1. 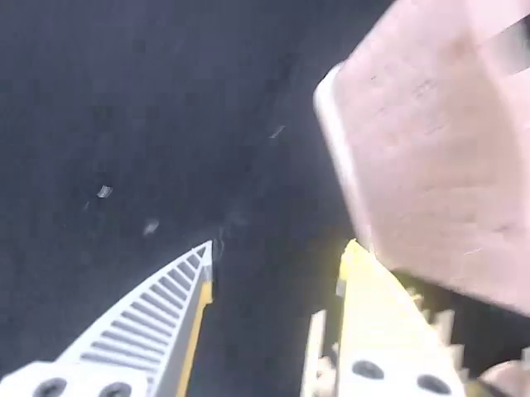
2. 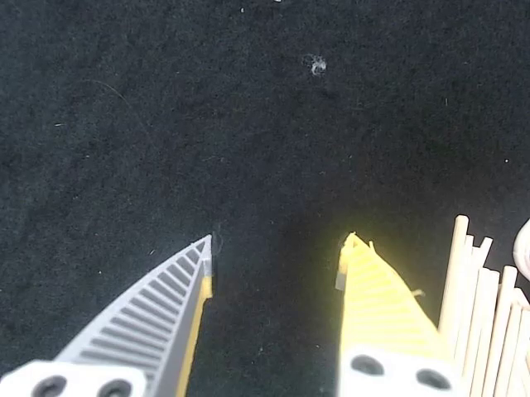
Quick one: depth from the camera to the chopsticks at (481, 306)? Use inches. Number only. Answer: 7.8
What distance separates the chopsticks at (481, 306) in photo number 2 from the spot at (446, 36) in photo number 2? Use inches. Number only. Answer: 5.5
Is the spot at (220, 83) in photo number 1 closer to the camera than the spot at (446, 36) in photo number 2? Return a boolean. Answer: False
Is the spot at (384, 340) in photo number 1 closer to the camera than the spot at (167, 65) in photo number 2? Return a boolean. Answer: True
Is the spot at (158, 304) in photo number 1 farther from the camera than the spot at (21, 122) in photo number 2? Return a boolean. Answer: False
